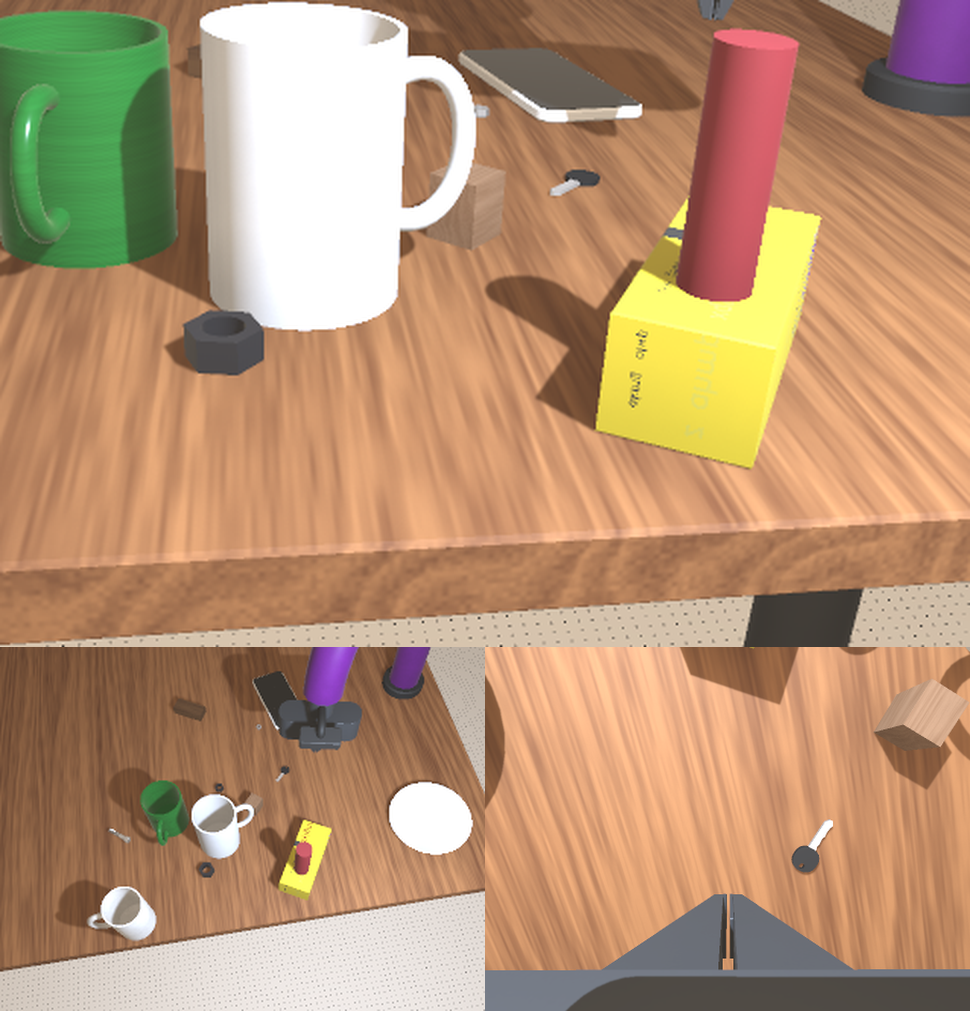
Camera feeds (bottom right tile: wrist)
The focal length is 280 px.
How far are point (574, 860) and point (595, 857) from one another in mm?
16

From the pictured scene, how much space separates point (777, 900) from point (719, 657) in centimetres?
17.1

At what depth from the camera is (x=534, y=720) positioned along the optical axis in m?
0.181

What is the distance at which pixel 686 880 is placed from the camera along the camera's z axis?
0.669 ft

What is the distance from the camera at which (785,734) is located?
18.2 centimetres

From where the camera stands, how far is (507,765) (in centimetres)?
18.7

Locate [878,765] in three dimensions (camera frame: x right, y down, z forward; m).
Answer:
(0.103, -0.043, 0.186)

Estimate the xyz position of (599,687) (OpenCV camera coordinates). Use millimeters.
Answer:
(-82, -91, 176)

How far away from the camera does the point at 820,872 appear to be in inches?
7.95

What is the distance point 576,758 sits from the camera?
18.6 centimetres

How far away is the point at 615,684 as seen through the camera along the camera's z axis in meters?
0.176

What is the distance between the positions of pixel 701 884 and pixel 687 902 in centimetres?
1.8

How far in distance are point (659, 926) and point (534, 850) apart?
105 millimetres

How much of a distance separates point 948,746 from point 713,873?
18.2 cm

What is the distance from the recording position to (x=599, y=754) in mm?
185

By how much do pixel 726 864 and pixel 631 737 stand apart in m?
0.109

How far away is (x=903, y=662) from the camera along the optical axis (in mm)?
172

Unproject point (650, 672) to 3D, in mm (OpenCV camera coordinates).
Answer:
(-49, -100, 174)
